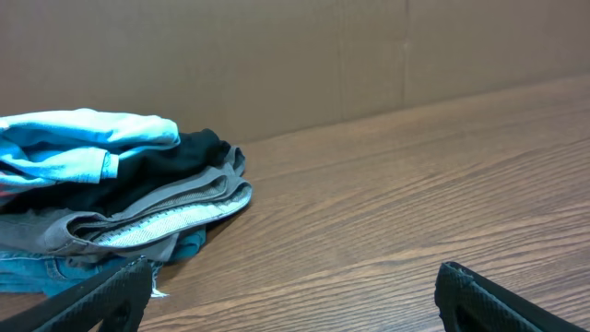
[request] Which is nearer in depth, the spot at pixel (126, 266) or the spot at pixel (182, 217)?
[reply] The spot at pixel (126, 266).
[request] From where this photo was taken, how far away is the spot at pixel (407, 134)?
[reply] 55.6 centimeters.
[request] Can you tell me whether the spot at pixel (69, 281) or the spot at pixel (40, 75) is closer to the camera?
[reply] The spot at pixel (69, 281).
